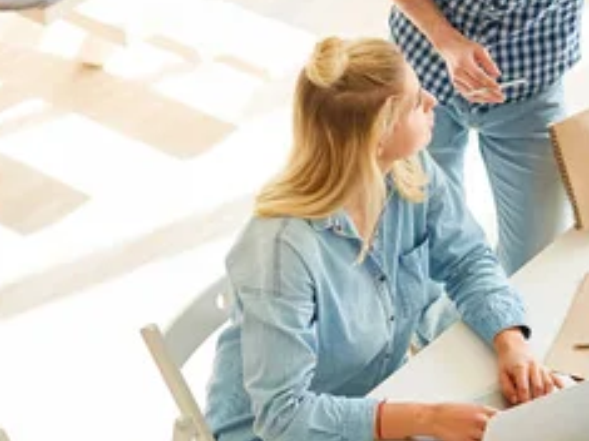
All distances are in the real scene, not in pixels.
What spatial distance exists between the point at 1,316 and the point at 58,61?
1180mm

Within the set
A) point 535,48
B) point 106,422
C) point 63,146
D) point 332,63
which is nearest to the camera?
point 332,63

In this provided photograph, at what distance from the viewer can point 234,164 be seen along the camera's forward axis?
5.18 m

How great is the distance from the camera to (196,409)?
10.7ft

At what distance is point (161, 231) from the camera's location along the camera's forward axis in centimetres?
495

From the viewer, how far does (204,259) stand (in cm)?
485

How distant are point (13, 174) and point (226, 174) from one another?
0.58 m

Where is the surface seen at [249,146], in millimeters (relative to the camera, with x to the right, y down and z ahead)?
(-123, -202, 5244)

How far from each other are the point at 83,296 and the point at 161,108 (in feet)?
2.84

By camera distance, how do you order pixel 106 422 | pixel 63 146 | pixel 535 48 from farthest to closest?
pixel 63 146 → pixel 106 422 → pixel 535 48

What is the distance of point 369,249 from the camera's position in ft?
10.4

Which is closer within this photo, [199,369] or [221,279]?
[221,279]

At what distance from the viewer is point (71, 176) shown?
16.9 feet

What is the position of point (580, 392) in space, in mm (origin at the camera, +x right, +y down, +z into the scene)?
(414, 249, 2782)

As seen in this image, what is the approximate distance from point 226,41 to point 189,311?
7.25ft

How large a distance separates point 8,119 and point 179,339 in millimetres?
2202

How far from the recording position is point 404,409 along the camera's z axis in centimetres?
299

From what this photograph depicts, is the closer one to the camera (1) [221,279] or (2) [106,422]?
(1) [221,279]

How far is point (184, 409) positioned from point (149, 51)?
8.04 feet

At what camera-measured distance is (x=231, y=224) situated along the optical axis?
497 cm

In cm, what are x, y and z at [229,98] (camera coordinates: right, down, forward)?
(-18, -34, 544)

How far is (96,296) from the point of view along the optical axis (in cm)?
474
